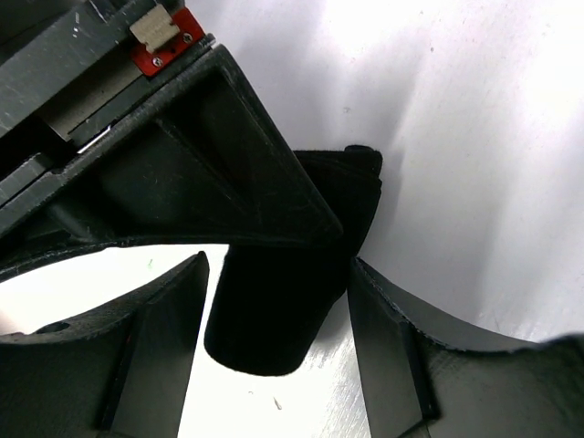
Which has more distance from the camera: point (418, 141) or point (151, 146)?
Point (418, 141) is further.
Calculate the distance from point (151, 146) to the rolled plain black sock at (275, 315). Measure in millimeters.
Just about 79 millimetres.
Distance from camera: which is greater, the rolled plain black sock at (275, 315) or point (185, 221)?
I'd go with the rolled plain black sock at (275, 315).
Of point (464, 85) and point (153, 384), which sits deeper in the scene?
Point (464, 85) is more distant.
the depth at point (383, 284), in millimeters?
I'd say 110 millimetres.
I'd like to know the distance between point (418, 141) and point (464, 85). Measure in millimeters.
Estimated: 30 millimetres.
